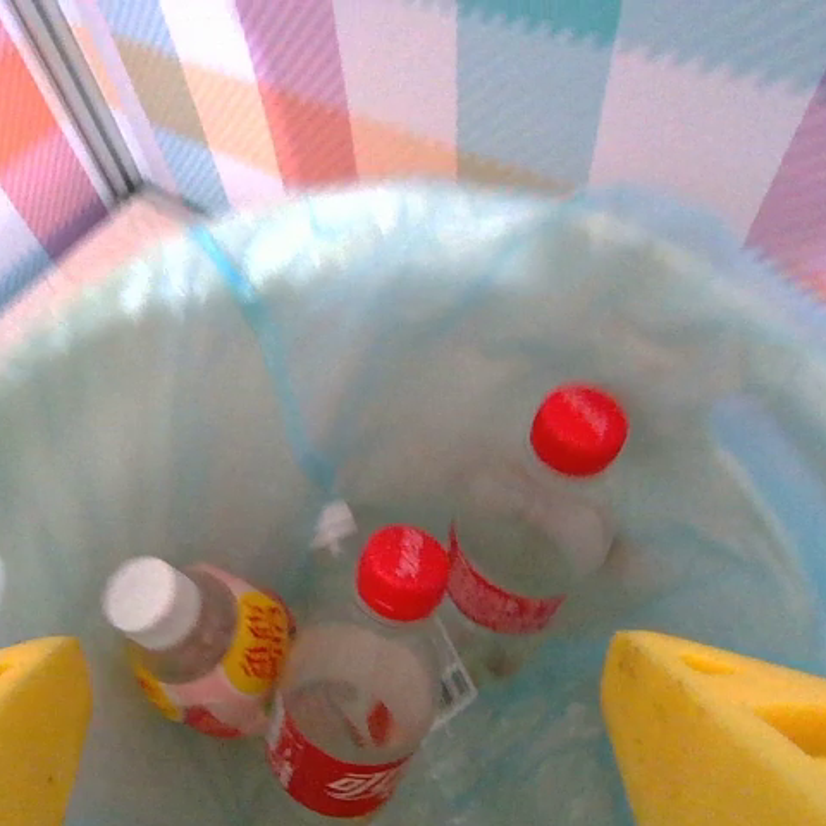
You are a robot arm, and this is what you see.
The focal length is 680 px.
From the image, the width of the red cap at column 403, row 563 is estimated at 3 centimetres.
